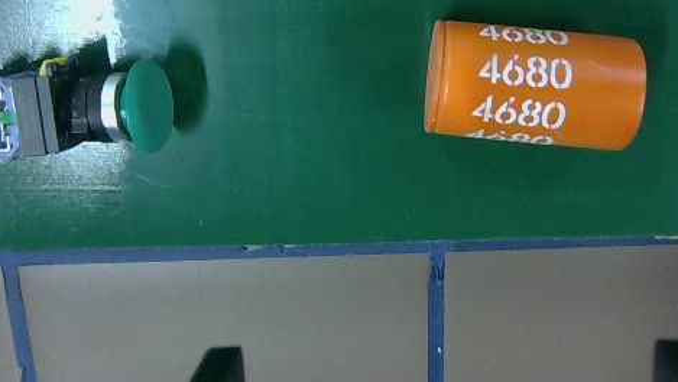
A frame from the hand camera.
Q1. the move, not forward, that aims the claw at the green-capped button at (x=146, y=102)? No need to be exact.
A1. Centering the claw on the green-capped button at (x=146, y=102) means moving it 4 inches left and 2 inches up.

Q2. Tell me the distance between the camera and the green-capped button at (x=146, y=102). No need to be exact.
A2. The camera is separated from the green-capped button at (x=146, y=102) by 11 inches.

